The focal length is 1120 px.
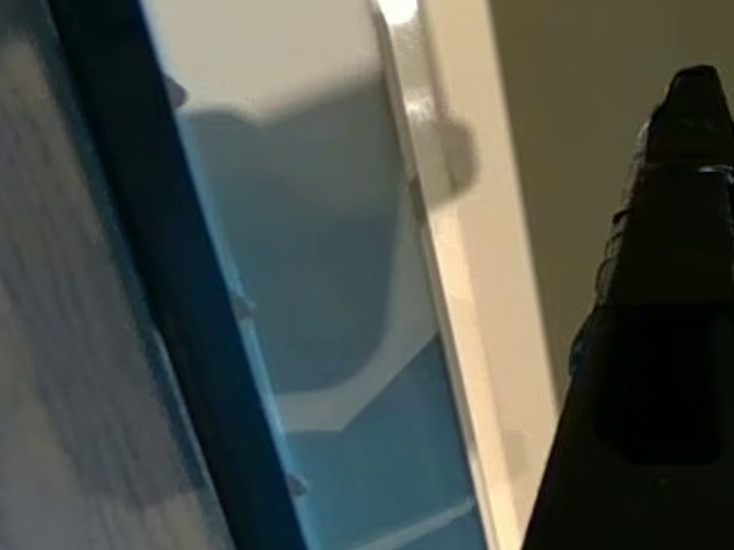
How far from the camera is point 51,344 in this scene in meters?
0.561

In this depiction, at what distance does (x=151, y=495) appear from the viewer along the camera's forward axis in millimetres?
607

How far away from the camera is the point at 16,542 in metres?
0.602

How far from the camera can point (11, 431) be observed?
57.6 centimetres
